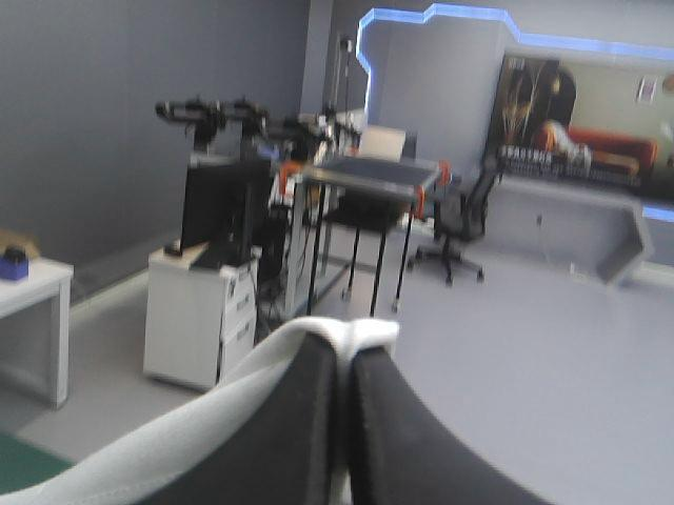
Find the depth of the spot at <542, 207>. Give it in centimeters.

It's roughly 548.3 centimeters from the lens.

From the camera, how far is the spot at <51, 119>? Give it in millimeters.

Estimated at 2868 millimeters.

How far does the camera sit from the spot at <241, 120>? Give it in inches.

Roughly 135.5 inches.

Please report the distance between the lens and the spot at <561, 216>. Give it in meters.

It's about 5.432 meters away.

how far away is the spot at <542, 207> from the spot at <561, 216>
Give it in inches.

I get 8.0 inches.

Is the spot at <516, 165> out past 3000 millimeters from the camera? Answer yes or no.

Yes

